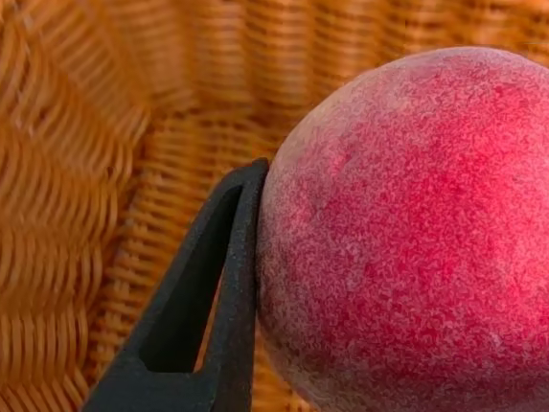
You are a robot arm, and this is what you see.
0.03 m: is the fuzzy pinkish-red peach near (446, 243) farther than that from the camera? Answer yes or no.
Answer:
Yes.
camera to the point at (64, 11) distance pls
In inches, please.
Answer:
8.2 in from the camera.
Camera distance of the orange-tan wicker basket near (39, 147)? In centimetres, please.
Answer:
The orange-tan wicker basket near (39, 147) sits about 20.7 cm away.
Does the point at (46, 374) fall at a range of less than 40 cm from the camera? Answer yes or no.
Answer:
Yes.
